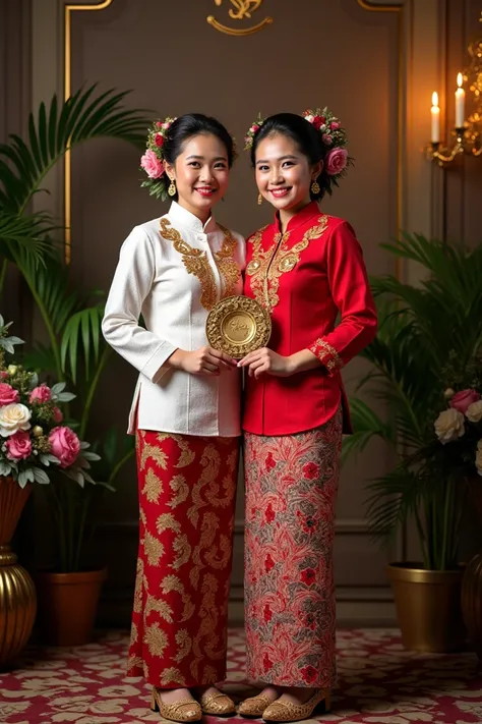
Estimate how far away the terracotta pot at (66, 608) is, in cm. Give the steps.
Edge pixels: (70, 572), (70, 645)
True size ≈ 28.5 cm
Size in pixels = 645 − 572 = 73 px
Focal length ≈ 980 px
Distance = focal length × true size / size in pixels = 980 × 28.5 / 73 = 382.6 cm
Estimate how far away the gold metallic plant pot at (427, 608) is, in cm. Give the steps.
Edge pixels: (419, 564), (419, 652)
True size ≈ 33.7 cm
Size in pixels = 652 − 564 = 88 px
Distance = focal length × true size / size in pixels = 980 × 33.7 / 88 = 375.3 cm
